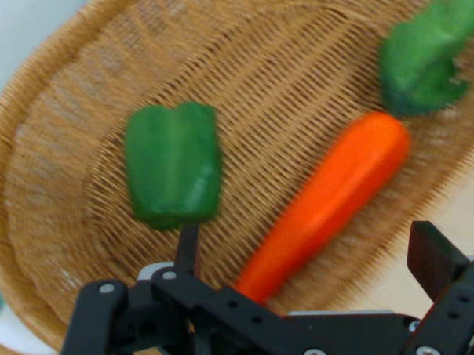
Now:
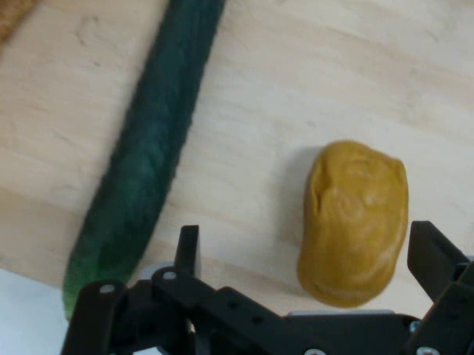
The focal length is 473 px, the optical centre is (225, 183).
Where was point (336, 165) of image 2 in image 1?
out of view
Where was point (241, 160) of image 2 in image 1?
out of view
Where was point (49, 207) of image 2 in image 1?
out of view
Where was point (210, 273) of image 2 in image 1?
out of view
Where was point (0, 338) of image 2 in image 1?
out of view
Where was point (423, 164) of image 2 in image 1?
out of view
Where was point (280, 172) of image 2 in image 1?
out of view
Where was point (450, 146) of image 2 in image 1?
out of view
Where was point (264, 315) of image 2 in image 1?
on the gripper
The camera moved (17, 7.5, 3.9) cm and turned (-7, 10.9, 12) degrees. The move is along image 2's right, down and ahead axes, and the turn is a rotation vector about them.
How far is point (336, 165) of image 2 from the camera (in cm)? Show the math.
Match in image 1: out of view, so can't triangulate
Depth ≈ 24.6 cm
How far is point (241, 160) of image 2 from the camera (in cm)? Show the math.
Match in image 1: out of view, so can't triangulate
Depth ≈ 28.8 cm
